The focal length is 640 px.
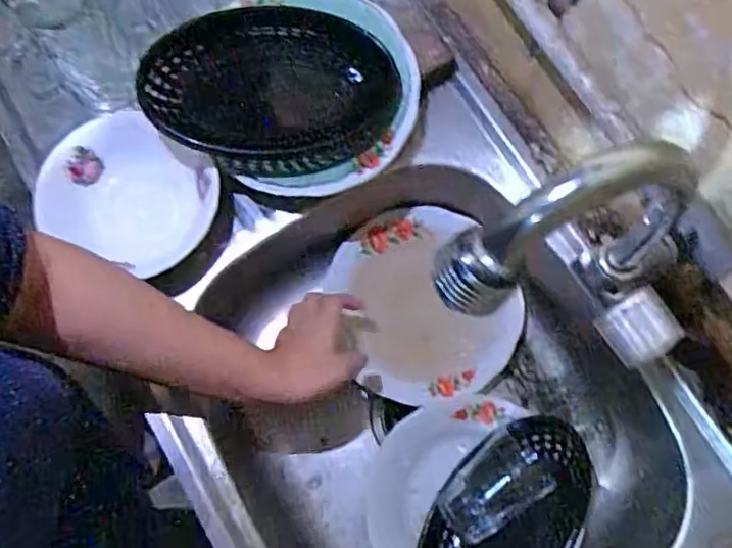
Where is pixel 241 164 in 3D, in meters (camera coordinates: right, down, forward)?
(-0.109, -0.096, 0.562)

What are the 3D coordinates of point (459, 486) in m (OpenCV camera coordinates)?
(0.092, 0.207, 0.625)

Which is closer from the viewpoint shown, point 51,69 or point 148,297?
point 148,297

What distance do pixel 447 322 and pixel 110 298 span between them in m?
0.377

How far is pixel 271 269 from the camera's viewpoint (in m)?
0.712

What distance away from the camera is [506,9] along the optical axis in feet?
1.681

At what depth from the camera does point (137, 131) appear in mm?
581

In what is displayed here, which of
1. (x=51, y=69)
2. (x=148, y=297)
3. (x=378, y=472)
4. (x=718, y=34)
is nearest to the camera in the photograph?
(x=718, y=34)

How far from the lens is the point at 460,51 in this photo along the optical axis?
25.45 inches

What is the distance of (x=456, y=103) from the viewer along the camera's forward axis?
24.80 inches

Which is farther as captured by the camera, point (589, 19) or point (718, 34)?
point (589, 19)

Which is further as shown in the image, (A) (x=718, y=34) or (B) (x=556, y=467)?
(B) (x=556, y=467)

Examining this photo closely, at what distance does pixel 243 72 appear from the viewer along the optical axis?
56.8 cm

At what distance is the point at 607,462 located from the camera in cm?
64.9

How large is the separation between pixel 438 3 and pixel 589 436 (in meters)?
0.468

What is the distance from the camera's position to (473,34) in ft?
2.071

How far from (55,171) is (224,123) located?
155mm

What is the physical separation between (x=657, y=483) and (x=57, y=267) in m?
0.571

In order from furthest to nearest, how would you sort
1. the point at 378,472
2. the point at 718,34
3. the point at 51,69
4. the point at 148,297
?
1. the point at 378,472
2. the point at 51,69
3. the point at 148,297
4. the point at 718,34

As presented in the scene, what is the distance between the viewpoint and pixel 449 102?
63.1 centimetres

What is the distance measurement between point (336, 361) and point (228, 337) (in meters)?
0.105

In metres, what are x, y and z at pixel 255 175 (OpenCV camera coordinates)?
(-0.097, -0.087, 0.566)

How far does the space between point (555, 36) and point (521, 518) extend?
1.410 ft
